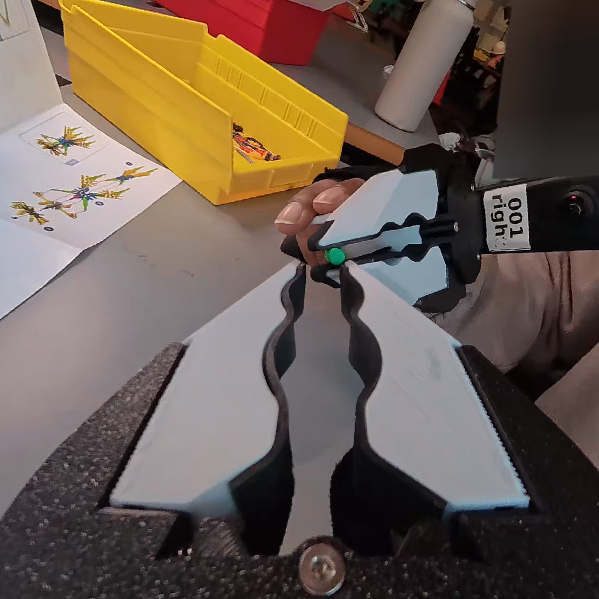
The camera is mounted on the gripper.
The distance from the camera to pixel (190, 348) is 3.8 in.
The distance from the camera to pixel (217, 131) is 16.0 in.
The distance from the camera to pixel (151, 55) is 23.2 in.
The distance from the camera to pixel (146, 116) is 18.4 in.
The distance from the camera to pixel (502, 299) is 14.8 in.
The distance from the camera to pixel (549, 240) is 9.0 in.
